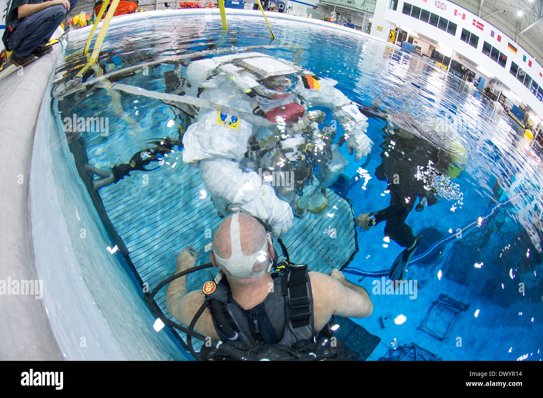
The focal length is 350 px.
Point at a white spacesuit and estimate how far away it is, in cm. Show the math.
Position in the image: (267, 119)
Opposite edges: (184, 147), (354, 104)
Size in pixels = √((354 − 184)² + (147 − 104)²) = 175 px
Physical size ≈ 78.8 cm
Distance from the camera = focal length × physical size ÷ size in pixels = 350 × 78.8 ÷ 175 = 157.6 cm
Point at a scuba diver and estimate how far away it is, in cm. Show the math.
Position in the image: (262, 300)
Opposite edges: (176, 273), (369, 315)
Size in pixels = √((369 − 176)² + (315 − 273)²) = 198 px
Physical size ≈ 67.0 cm
Distance from the camera = focal length × physical size ÷ size in pixels = 350 × 67.0 ÷ 198 = 118.4 cm
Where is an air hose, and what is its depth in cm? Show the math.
Position in the image: (222, 320)
Opposite edges: (212, 298), (232, 339)
Size in pixels = √((232 − 212)² + (339 − 298)²) = 46 px
Physical size ≈ 15.0 cm
Distance from the camera = focal length × physical size ÷ size in pixels = 350 × 15.0 ÷ 46 = 114.1 cm
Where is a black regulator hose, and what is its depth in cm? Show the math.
Position in the image: (160, 312)
Opposite edges: (172, 275), (196, 359)
Size in pixels = √((196 − 172)² + (359 − 275)²) = 87 px
Physical size ≈ 30.8 cm
Distance from the camera = focal length × physical size ÷ size in pixels = 350 × 30.8 ÷ 87 = 123.9 cm
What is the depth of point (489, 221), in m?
1.469
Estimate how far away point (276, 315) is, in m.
1.188
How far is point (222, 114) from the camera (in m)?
1.498
